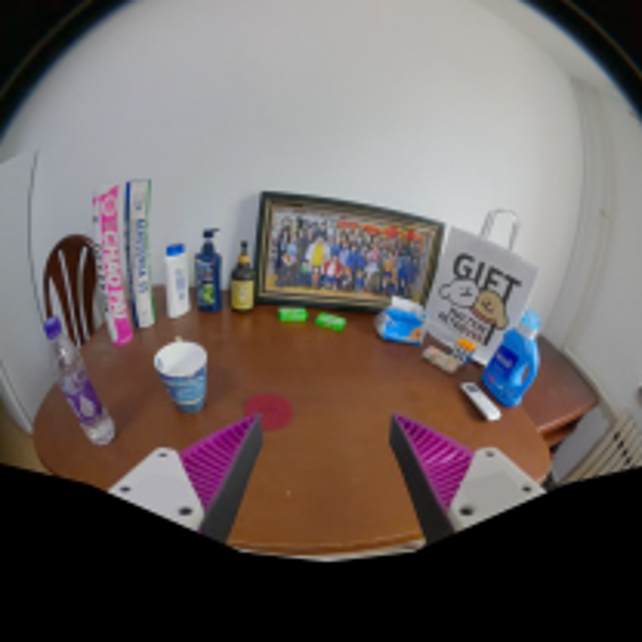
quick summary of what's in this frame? A two-jawed gripper with magenta pads faces a round brown wooden table holding bottles, a paper cup, a framed group photo, a gift bag and other household items against a white wall.
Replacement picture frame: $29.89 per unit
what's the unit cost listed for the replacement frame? $29.89 per unit
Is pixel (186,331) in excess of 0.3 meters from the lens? Yes
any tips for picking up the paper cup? Grip it gently around the sides and keep it upright so it doesn't crush or spill.
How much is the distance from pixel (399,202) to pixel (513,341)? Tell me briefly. That's roughly 0.567 meters.
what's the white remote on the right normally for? It's for controlling an appliance from a distance.
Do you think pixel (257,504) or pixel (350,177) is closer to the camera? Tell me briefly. Pixel (257,504).
